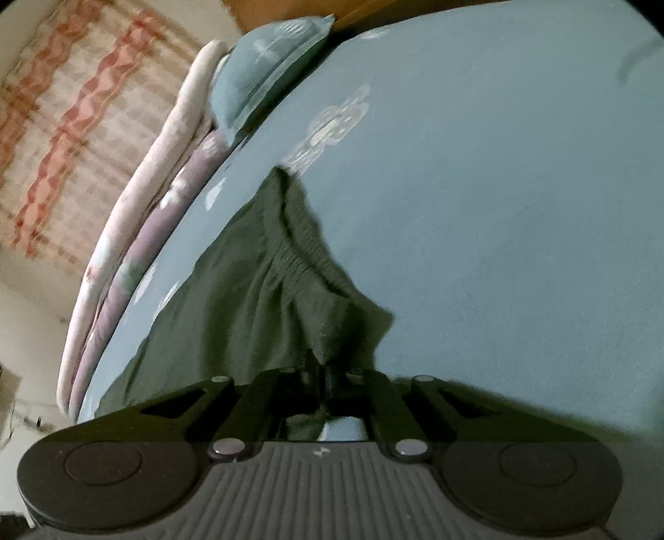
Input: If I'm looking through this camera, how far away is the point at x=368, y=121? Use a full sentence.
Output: The distance between the lens and the point at x=368, y=121 is 27.4 centimetres.
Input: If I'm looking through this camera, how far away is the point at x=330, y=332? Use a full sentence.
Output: The distance between the lens and the point at x=330, y=332 is 13.7 centimetres.
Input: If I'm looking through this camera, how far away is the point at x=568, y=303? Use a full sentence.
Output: The distance between the lens and the point at x=568, y=303 is 8.8 centimetres.
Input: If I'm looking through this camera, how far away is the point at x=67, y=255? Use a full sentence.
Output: The distance between the lens and the point at x=67, y=255 is 194.4 centimetres.
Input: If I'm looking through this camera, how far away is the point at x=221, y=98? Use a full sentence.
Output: The distance between the lens and the point at x=221, y=98 is 67.4 centimetres.
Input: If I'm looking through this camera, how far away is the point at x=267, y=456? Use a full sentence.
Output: The distance between the lens and the point at x=267, y=456 is 5.4 centimetres.
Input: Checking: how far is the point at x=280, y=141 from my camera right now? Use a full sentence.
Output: From the look of it, the point at x=280, y=141 is 46.4 centimetres from the camera.
